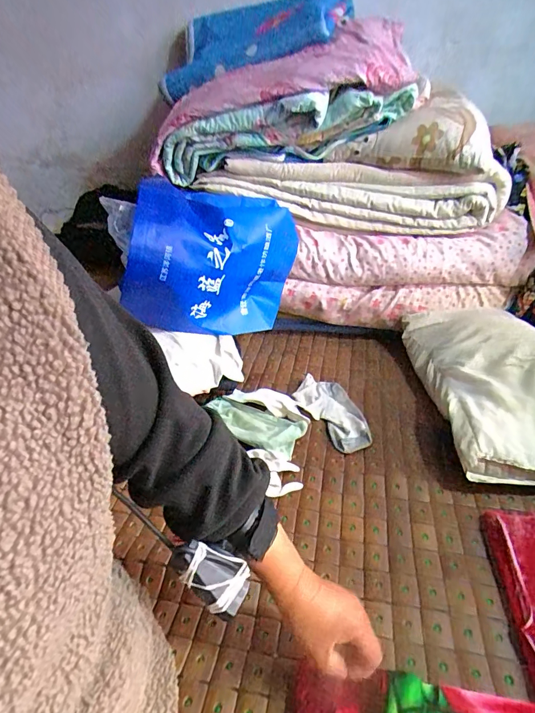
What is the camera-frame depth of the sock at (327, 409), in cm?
75.0
